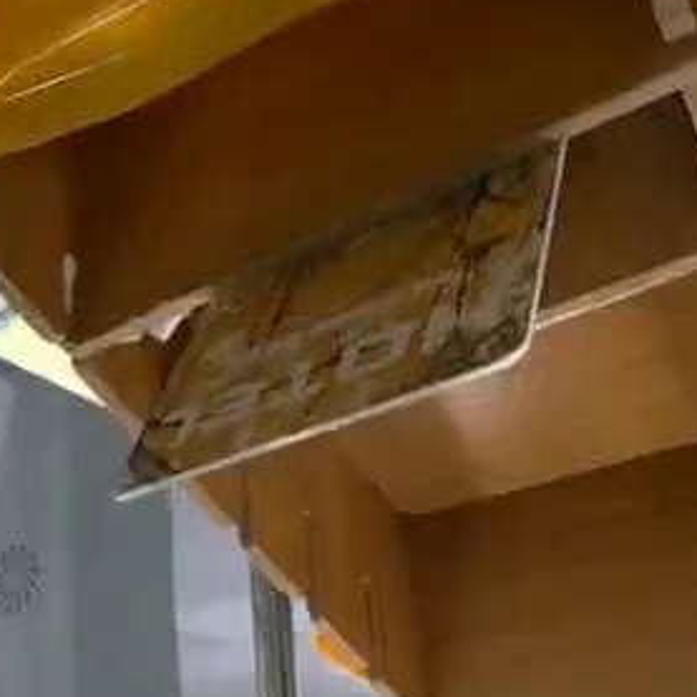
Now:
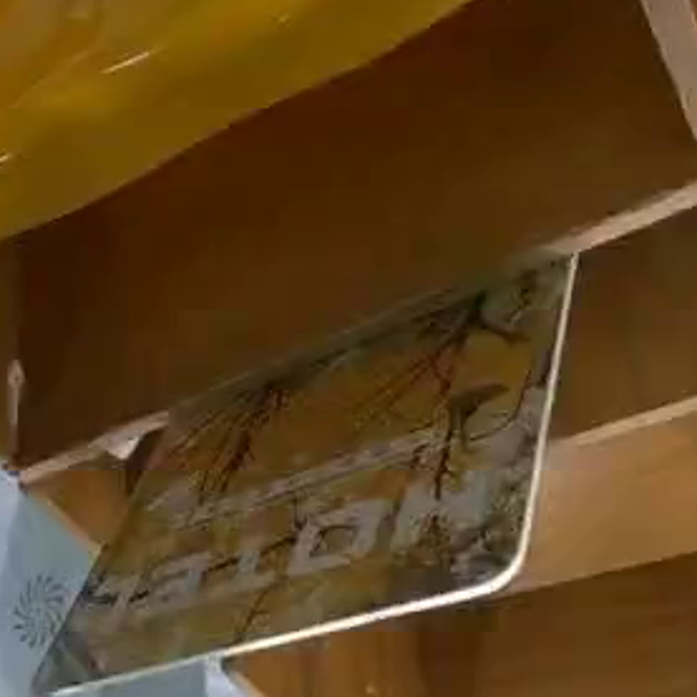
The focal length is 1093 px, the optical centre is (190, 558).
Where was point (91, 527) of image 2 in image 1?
[132, 401]
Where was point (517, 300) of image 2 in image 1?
[517, 177]
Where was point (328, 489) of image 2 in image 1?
[364, 321]
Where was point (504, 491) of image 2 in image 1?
[513, 302]
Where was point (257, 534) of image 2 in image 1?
[305, 360]
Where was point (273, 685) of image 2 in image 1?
[284, 560]
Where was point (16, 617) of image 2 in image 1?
out of view
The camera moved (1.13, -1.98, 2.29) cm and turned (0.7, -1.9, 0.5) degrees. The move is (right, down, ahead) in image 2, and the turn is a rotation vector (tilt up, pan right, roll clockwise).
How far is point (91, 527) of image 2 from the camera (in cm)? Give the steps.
Same point in image 1: (132, 401)
Lens distortion: small
Without the rotation = (132, 401) rotated by (-0.7, 1.9, -0.5) degrees = (167, 415)
Parallax in y = 415 - 527 = -112 px
Pixels from centre = 415 - 558 = -143 px
Depth = (focal length * move down - pixels from centre * move ahead) / parallax = (1093 * (-1.98) - (-143) * 2.29) / (-112) = (-2164.14 - (-327.47)) / (-112) = -1836.67 / (-112) = 16.4 cm
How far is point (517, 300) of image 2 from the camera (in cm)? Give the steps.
Same point in image 1: (517, 177)
Lens distortion: small
Without the rotation = (517, 177) rotated by (-0.7, 1.9, -0.5) degrees = (552, 185)
Parallax in y = 185 - 300 = -115 px
Pixels from centre = 185 - 558 = -373 px
Depth = (focal length * move down - pixels from centre * move ahead) / parallax = (1093 * (-1.98) - (-373) * 2.29) / (-115) = (-2164.14 - (-854.17)) / (-115) = -1309.97 / (-115) = 11.4 cm
